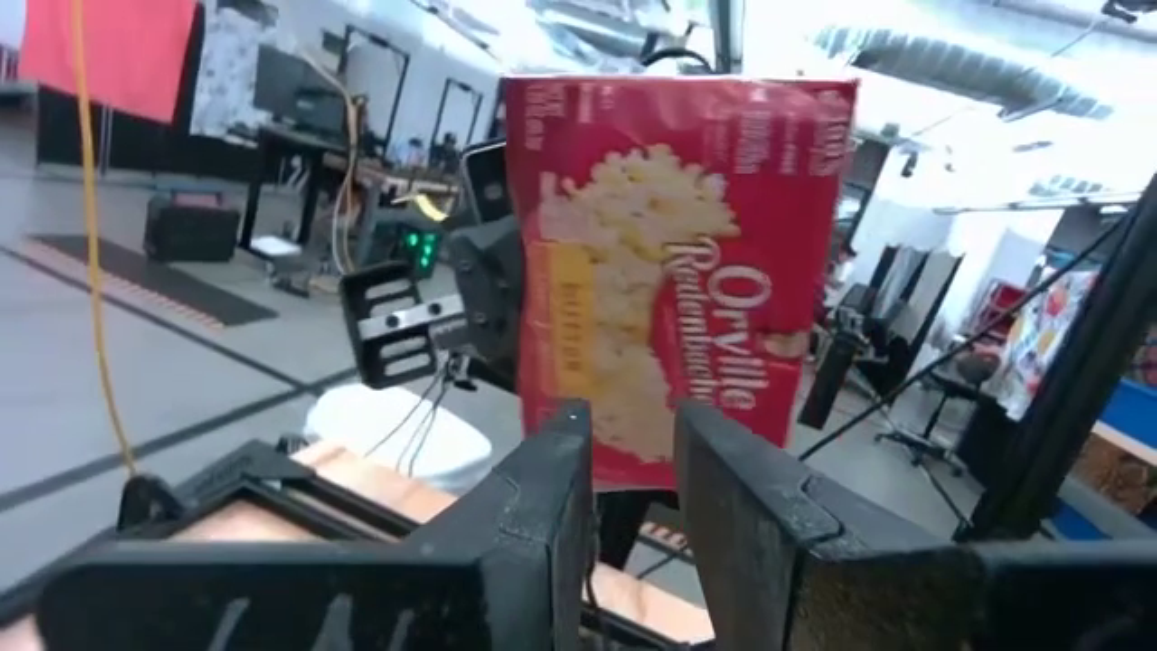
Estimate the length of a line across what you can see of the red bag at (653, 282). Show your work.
Real size ≈ 8.9 cm
Edges: (529, 280), (814, 285)
Apparent size = sqrt((814 - 529)^2 + (285 - 280)^2) = 285 px
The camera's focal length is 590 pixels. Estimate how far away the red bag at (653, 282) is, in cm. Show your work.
Depth = focal length * real size / apparent size = 590 * 8.9 / 285 = 18.4 cm
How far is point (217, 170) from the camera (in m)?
4.53
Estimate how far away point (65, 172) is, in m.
4.65
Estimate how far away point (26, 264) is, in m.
2.94
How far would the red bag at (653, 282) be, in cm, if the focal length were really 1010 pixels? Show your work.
Depth = focal length * real size / apparent size = 1010 * 8.9 / 285 = 31.5 cm
